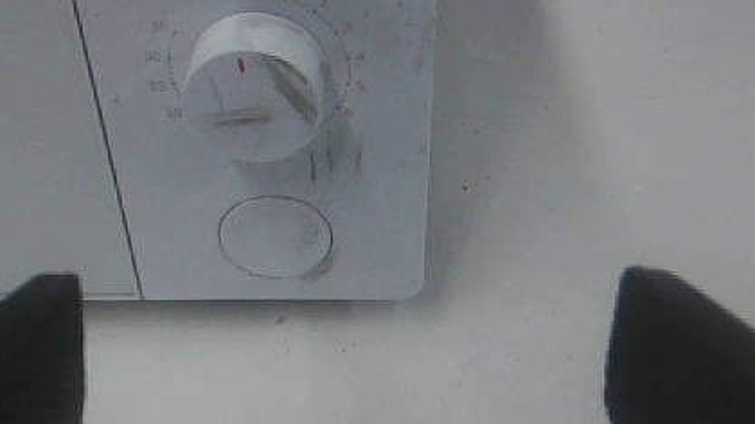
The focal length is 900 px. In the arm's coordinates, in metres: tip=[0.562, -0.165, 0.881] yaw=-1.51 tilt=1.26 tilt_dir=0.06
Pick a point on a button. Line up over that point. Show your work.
Button: at (274, 239)
Where the gripper would land: below the image
Offset right in the image ≈ -0.019 m
Offset up in the image ≈ 0.116 m
Image right, in the arm's axes = (cos(yaw), sin(yaw)) = (cos(-1.51), sin(-1.51)) = (0.061, -0.998)
Image up, in the arm's axes = (-sin(yaw), cos(yaw)) = (0.998, 0.061)
Move = offset right * image right + offset up * image up = -0.019 * (0.061, -0.998) + 0.116 * (0.998, 0.061) = (0.115, 0.026) m
Goal = tip + move = (0.562, -0.165) + (0.115, 0.026) = (0.677, -0.139) m
Length of the move = sqrt(0.115^2 + 0.026^2) = 0.118 m
Lined up already (within 0.02 m)? 0.118 >= 0.02, so no
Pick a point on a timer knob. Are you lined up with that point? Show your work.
Timer knob: at (252, 83)
Where the gripper would land: below the image
Offset right in the image ≈ -0.022 m
Offset up in the image ≈ 0.104 m
Image right, in the arm's axes = (cos(yaw), sin(yaw)) = (cos(-1.51), sin(-1.51)) = (0.061, -0.998)
Image up, in the arm's axes = (-sin(yaw), cos(yaw)) = (0.998, 0.061)
Move = offset right * image right + offset up * image up = -0.022 * (0.061, -0.998) + 0.104 * (0.998, 0.061) = (0.102, 0.028) m
Goal = tip + move = (0.562, -0.165) + (0.102, 0.028) = (0.664, -0.137) m
Length of the move = sqrt(0.102^2 + 0.028^2) = 0.106 m
Lined up (within 0.02 m)? 0.106 >= 0.02, so no
